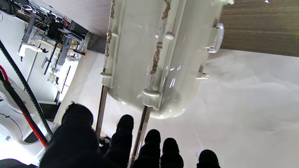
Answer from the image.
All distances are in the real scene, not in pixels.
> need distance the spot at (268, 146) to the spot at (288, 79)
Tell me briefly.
About 0.2 metres.
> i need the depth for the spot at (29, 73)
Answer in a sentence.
The depth is 3.4 metres.
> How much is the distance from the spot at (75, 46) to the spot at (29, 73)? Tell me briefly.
1.9 metres
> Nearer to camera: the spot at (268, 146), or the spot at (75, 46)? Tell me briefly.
the spot at (268, 146)
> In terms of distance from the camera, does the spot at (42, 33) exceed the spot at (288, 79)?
yes
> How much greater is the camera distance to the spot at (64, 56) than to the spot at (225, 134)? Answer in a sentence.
My estimate is 2.0 metres.
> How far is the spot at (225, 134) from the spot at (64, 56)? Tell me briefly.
Close to 2.7 metres.
